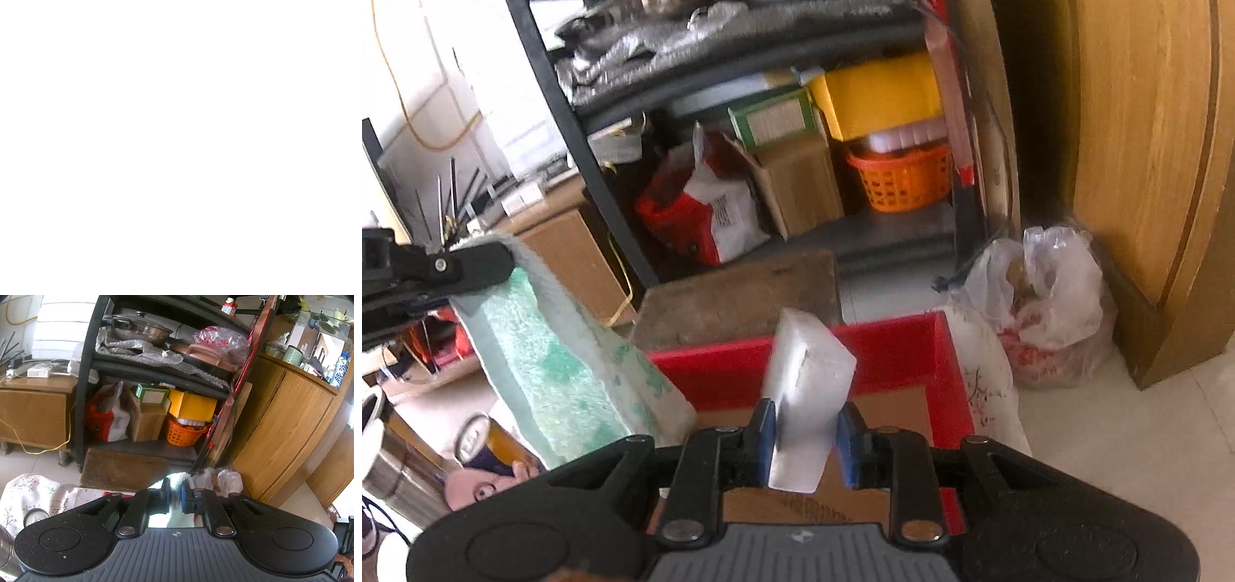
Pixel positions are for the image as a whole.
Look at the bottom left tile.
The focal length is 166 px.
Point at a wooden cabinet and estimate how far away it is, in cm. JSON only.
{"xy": [285, 432], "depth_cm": 61.5}
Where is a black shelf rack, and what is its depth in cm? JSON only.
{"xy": [88, 368], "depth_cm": 41.9}
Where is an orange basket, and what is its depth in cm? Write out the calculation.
Pixel: (185, 433)
Endpoints: (166, 428), (200, 436)
Span in the image = √((200 - 166)² + (436 - 428)²) = 35 px
Actual span ≈ 18.3 cm
Depth = focal length · actual span / span in the image = 166 · 18.3 / 35 = 86.8 cm
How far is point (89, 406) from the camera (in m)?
0.551
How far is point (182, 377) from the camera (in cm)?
53.9
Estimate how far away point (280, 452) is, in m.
0.634
